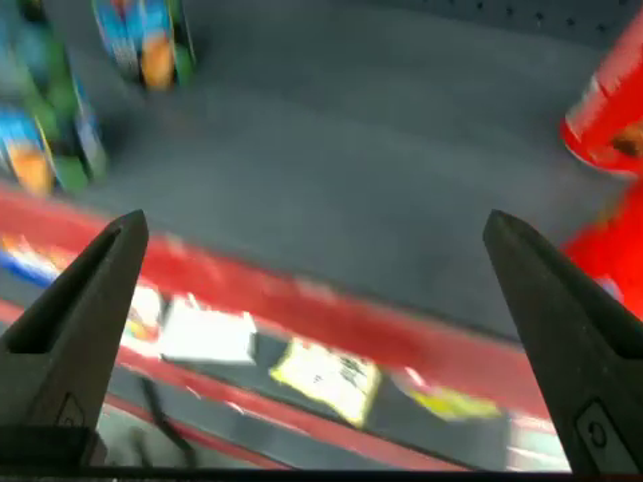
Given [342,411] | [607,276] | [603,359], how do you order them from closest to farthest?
[603,359] → [607,276] → [342,411]

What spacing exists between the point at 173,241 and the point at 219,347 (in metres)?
0.41

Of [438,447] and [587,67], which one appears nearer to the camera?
[587,67]

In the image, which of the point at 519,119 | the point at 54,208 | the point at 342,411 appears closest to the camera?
the point at 54,208

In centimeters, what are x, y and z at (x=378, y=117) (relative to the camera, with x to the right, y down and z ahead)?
(4.2, -9.5, 34.7)

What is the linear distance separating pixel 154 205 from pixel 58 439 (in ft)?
0.81

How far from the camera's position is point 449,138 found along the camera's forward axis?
339mm

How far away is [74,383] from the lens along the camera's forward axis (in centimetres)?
7.5

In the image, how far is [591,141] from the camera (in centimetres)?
31.8

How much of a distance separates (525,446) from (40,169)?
67.0 cm

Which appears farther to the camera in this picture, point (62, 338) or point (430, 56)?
point (430, 56)

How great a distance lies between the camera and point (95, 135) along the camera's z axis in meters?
0.28

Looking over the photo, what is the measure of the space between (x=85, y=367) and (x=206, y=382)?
0.61m

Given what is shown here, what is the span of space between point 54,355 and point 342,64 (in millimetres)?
358

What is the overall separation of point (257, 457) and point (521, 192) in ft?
2.86

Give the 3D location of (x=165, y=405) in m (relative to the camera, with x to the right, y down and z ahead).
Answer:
(-0.361, 0.379, 0.992)

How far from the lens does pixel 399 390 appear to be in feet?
2.14

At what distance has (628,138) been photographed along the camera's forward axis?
0.30 m

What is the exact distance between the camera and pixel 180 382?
662 mm

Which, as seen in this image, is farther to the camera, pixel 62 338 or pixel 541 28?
pixel 541 28

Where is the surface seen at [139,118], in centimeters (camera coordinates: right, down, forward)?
(-14.2, -9.6, 33.4)

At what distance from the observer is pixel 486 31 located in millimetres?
415

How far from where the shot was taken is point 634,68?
0.28m
